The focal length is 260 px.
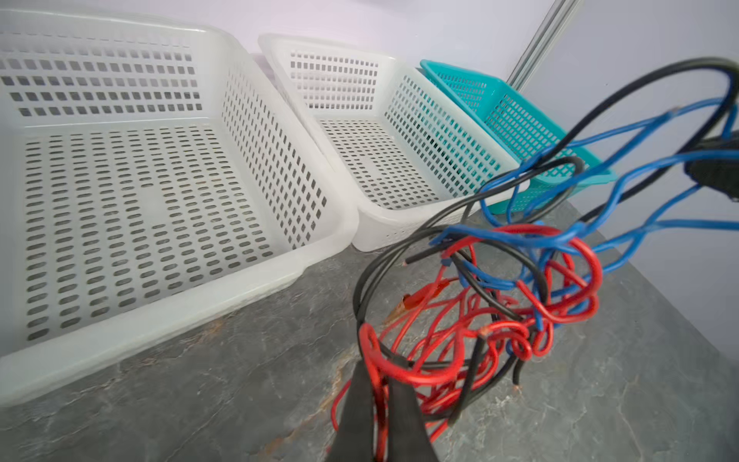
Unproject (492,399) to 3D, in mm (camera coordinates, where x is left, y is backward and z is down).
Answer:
(-116, -255, 158)

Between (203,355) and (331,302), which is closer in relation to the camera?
(203,355)

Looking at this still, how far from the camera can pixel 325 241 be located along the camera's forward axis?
0.179m

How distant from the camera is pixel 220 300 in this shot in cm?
13.6

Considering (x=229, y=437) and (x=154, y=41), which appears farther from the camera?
(x=154, y=41)

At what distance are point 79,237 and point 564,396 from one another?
493 millimetres

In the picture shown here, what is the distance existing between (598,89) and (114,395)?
863 millimetres

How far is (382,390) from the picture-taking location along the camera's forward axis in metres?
0.079

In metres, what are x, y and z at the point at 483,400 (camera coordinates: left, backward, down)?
(-0.106, -0.252, 0.158)

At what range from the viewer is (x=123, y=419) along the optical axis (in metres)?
0.172

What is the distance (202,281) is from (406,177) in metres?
0.309

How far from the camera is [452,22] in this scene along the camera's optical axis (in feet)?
1.753

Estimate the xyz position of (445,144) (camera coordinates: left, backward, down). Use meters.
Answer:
(-0.117, -0.429, -0.127)

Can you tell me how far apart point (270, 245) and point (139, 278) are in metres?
0.107

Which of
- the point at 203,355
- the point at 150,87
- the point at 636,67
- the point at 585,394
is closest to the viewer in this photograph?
the point at 203,355

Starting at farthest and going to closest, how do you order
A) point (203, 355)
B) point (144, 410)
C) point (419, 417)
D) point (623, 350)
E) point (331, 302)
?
point (623, 350) > point (331, 302) > point (203, 355) > point (144, 410) > point (419, 417)

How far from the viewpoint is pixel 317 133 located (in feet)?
0.837

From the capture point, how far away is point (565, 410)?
27.1 centimetres

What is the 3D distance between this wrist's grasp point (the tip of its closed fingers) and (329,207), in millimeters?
142

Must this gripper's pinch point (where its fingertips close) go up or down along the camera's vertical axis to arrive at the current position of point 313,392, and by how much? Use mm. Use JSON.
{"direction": "down", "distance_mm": 76}

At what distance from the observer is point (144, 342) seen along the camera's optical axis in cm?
11.9

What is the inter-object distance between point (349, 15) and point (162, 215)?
16.57 inches

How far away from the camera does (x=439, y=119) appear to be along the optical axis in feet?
1.402

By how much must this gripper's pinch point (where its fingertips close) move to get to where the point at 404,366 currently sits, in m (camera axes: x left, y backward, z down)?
(-0.014, -0.025, 0.009)

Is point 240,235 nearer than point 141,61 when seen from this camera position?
Yes

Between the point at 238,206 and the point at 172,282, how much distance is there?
0.320 feet

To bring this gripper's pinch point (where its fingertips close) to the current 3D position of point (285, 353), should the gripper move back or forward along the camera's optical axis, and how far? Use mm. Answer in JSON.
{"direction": "forward", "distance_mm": 130}
